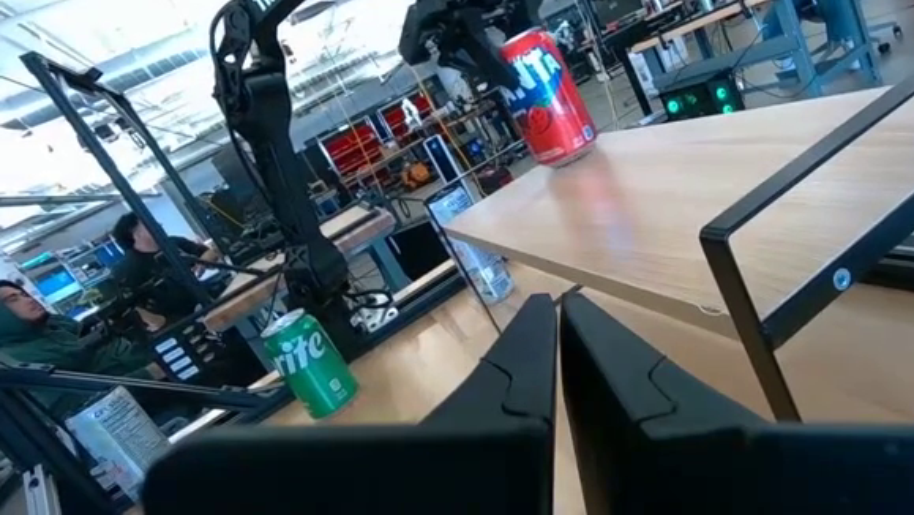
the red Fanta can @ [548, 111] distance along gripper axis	381 millimetres
